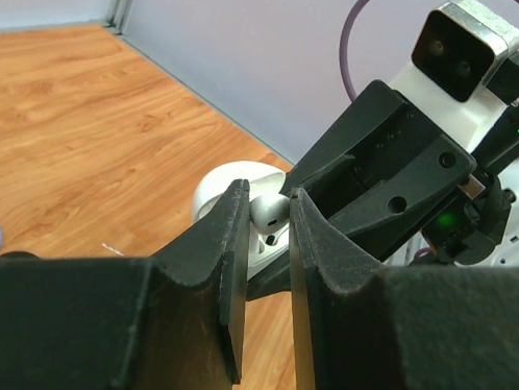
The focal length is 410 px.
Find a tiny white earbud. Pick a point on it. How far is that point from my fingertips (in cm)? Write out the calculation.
Where the fingertips would meet: pixel (269, 194), depth: about 14.9 cm
Tiny white earbud: pixel (270, 208), depth: about 14.3 cm
Ahead = object depth - fingertip depth = 14.3 - 14.9 = -0.6 cm
Right of the fingertips: about 0.0 cm
Down from the fingertips: about 0.4 cm
Distance = sqrt(ahead^2 + right^2 + down^2) = sqrt((-0.6)^2 + 0.0^2 + 0.4^2) = 0.7 cm
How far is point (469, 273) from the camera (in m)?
0.034
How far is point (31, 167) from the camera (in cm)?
47.7
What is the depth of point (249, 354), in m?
0.425
